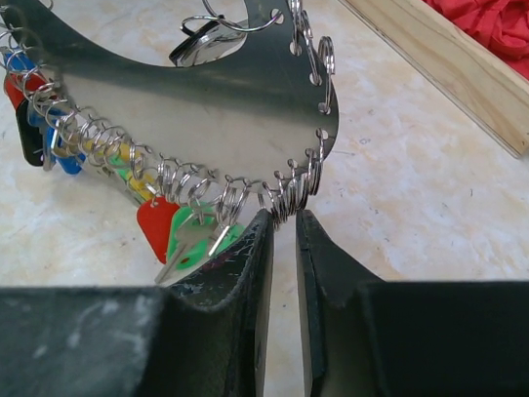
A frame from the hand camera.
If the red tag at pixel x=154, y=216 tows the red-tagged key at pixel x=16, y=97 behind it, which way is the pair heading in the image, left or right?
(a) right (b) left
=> a
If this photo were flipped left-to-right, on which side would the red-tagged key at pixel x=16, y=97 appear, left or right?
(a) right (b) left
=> a
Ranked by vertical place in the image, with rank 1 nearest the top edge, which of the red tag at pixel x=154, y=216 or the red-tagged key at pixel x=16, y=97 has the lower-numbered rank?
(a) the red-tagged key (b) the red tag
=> a
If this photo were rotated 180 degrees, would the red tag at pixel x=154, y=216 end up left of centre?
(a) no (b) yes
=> a
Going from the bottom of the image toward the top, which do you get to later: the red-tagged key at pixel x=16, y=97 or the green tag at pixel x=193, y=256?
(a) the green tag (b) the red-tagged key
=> b
